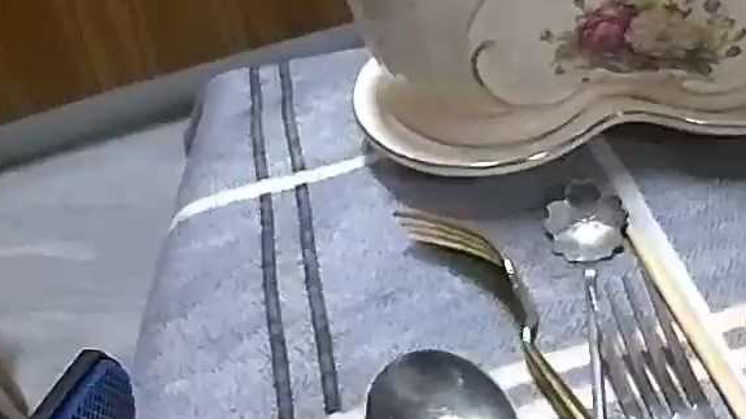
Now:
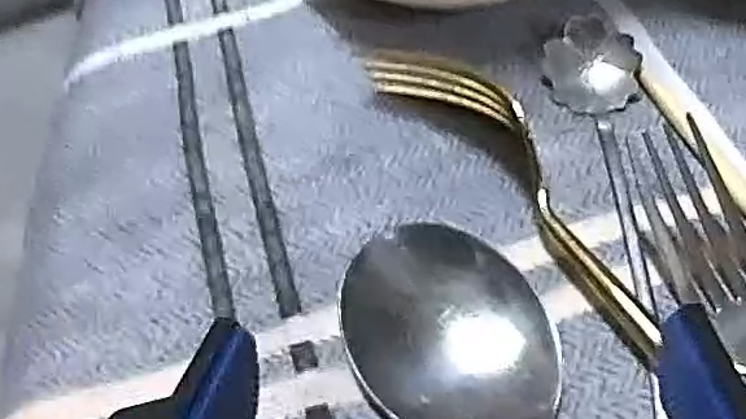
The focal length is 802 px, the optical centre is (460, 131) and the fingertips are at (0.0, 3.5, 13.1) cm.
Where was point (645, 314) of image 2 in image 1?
out of view
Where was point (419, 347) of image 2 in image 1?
out of view
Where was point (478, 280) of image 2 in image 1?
[462, 393]
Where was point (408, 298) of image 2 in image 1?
[411, 404]
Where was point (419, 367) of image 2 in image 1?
out of view
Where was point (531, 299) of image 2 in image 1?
[505, 408]
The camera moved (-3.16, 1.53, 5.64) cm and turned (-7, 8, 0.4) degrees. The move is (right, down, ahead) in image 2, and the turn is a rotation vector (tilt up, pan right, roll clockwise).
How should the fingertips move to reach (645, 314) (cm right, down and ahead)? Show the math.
Same point in image 1: out of view, so can't triangulate
Depth ≈ 16.0 cm
Right of the camera ≈ 3.8 cm
Down from the camera ≈ 3.8 cm
From the fingertips = (right, down, depth) - fingertips = (3.8, 3.8, 16.0) - (0.0, 3.5, 13.1) = (3.8, 0.3, 2.9) cm
Would the fingertips close on that exact spot? no
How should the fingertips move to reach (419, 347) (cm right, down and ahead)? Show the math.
Same point in image 1: out of view, so can't triangulate
Depth ≈ 15.3 cm
Right of the camera = (x - centre x) · depth / focal length = (419 - 460) · 15.3 / 802 = -0.8 cm
Down from the camera = (y - centre y) · depth / focal length = (347 - 131) · 15.3 / 802 = 4.1 cm
From the fingertips = (right, down, depth) - fingertips = (-0.8, 4.1, 15.3) - (0.0, 3.5, 13.1) = (-0.8, 0.6, 2.2) cm
Would the fingertips close on that exact spot? no
